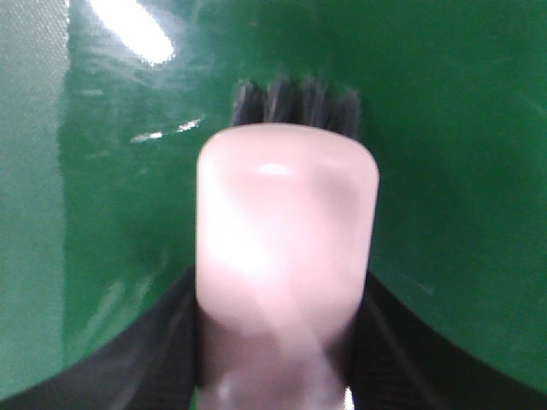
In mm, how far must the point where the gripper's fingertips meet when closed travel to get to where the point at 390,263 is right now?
61

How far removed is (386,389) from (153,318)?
0.051 m

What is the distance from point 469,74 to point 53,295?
0.560 ft

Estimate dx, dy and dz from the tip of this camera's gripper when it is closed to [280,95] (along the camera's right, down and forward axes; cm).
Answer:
(0.2, -6.1, 1.5)

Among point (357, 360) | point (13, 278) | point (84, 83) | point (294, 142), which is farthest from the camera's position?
point (13, 278)

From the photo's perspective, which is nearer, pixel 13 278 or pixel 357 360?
pixel 357 360

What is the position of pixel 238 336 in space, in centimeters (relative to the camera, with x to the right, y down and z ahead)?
(-0.8, 3.5, 10.0)

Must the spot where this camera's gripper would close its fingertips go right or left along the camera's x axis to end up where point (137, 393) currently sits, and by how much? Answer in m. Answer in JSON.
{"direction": "left", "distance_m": 0.022}

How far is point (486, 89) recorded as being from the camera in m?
0.141

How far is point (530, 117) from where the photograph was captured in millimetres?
145

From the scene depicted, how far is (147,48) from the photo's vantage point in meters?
0.135

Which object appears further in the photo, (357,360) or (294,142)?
(357,360)

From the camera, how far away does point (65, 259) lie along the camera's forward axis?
6.29 inches

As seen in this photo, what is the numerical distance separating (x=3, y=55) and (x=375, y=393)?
5.75 inches

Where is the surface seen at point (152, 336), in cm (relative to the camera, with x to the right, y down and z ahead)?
(-2.4, 2.9, 8.4)

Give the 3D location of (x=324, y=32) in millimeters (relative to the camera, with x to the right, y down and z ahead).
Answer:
(16, -50, 134)

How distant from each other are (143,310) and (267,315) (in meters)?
0.089

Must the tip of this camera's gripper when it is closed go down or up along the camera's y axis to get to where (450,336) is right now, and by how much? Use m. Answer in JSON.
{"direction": "down", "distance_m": 0.030}

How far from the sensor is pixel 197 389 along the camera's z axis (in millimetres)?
112

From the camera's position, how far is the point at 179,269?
0.531ft

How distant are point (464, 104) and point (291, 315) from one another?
0.095 meters

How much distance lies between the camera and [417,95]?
142 mm

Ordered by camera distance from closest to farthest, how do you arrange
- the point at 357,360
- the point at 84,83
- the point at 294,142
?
1. the point at 294,142
2. the point at 357,360
3. the point at 84,83

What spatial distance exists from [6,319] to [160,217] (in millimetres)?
78

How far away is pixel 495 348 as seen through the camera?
0.581 feet

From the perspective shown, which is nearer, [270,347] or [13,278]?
[270,347]

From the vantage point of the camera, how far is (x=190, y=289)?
0.347ft
